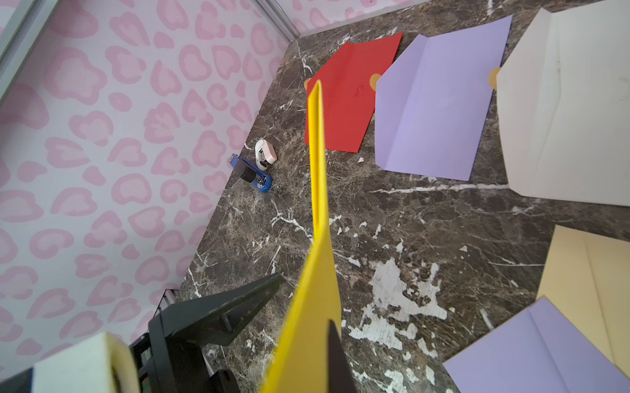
Checking: how far is the point at x=133, y=97 from the point at x=552, y=191 in inches?
Answer: 27.2
In this picture, how far from the camera is the point at x=133, y=97 in inches?
Answer: 20.1
Find the depth of the point at x=545, y=366. Give it in inches.
Answer: 8.1
Is the point at x=62, y=360 more in the foreground than the point at x=604, y=349? True or false?
Answer: True
Which is the more faraway one, the point at x=145, y=2 or the point at x=194, y=369?
Answer: point at x=145, y=2
What's the spatial distance between the point at x=545, y=366 and the point at x=62, y=360 in inches?
Answer: 12.5
What distance separates the point at x=552, y=191 from the camera in inches?
Answer: 9.4
